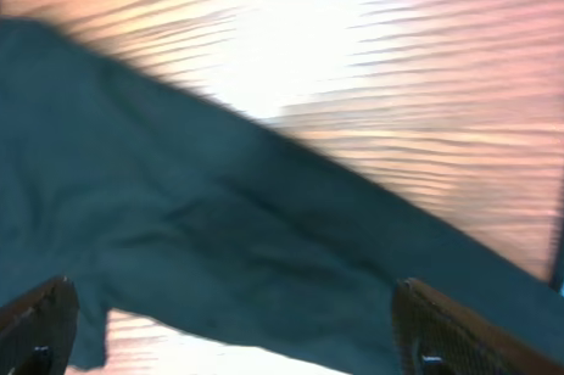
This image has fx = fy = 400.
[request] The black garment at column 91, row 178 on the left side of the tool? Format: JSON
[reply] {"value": true}
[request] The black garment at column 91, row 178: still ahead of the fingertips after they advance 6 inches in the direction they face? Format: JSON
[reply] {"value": true}
